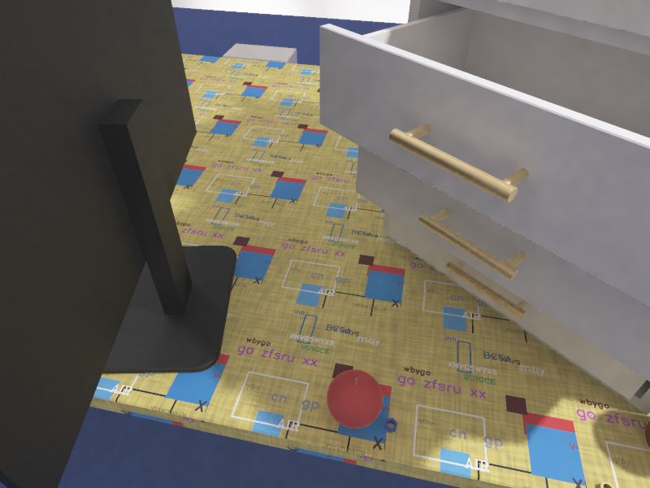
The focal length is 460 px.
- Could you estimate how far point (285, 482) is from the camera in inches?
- Its depth is about 49.9 inches.
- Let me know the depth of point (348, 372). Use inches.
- It's about 19.2 inches away.
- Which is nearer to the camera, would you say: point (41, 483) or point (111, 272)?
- That's point (41, 483).
